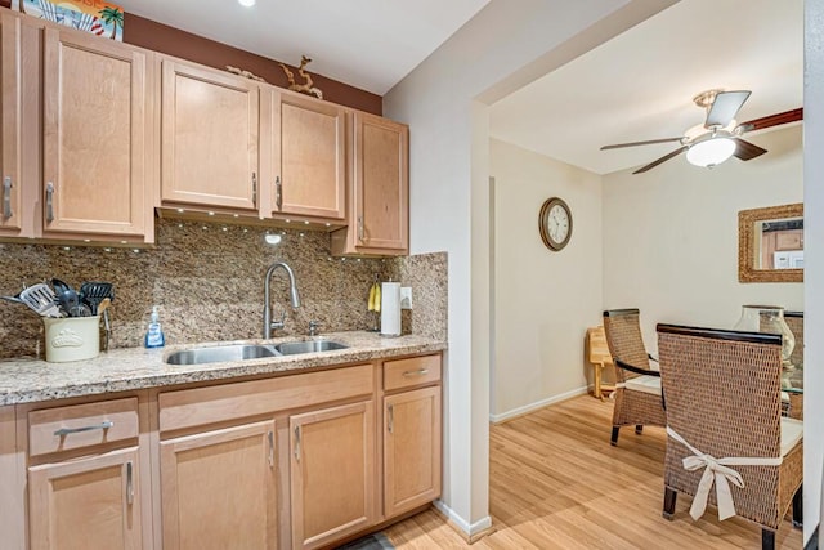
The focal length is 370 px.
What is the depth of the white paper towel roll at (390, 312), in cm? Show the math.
Edge pixels: (391, 281), (390, 336)
Actual span ≈ 32.4 cm
Apparent span = √((391 - 390)² + (336 - 281)²) = 55 px
Depth = focal length × actual span / apparent span = 370 × 32.4 / 55 = 218.0 cm
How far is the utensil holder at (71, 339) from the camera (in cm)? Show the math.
Edge pixels: (44, 339), (100, 339)
Actual span ≈ 21.9 cm
Apparent span = 100 - 44 = 56 px
Depth = focal length × actual span / apparent span = 370 × 21.9 / 56 = 144.7 cm
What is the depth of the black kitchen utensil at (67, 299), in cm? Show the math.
Edge pixels: (59, 279), (73, 317)
Actual span ≈ 16.2 cm
Apparent span = √((73 - 59)² + (317 - 279)²) = 40 px
Depth = focal length × actual span / apparent span = 370 × 16.2 / 40 = 149.8 cm
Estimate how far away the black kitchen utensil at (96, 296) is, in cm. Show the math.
Edge pixels: (79, 295), (114, 295)
Actual span ≈ 14.7 cm
Apparent span = 114 - 79 = 35 px
Depth = focal length × actual span / apparent span = 370 × 14.7 / 35 = 155.4 cm
